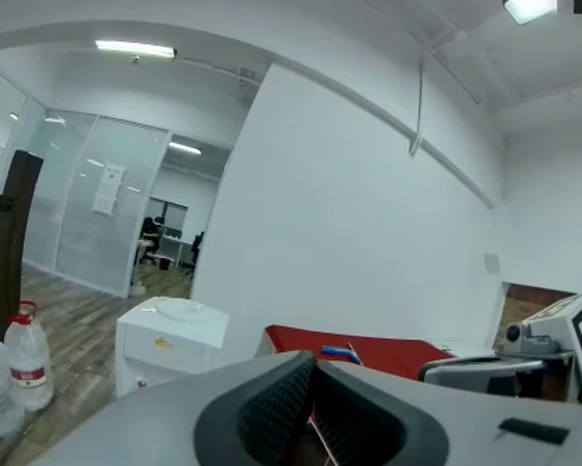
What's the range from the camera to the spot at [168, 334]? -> Somewhere near 0.47 m.
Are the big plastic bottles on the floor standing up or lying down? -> Standing upright
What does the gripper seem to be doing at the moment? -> Hovering over a pale surface, holding nothing obvious
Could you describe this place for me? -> It's an indoor workspace with tall white walls, a wood-look floor and glass partitions, with an office area visible through an opening. A white boxy appliance and large plastic bottles are on the left, while a red surface and some grey and white equipment are toward the right. The dark jaws of a gripper show at the bottom, over a pale surface.
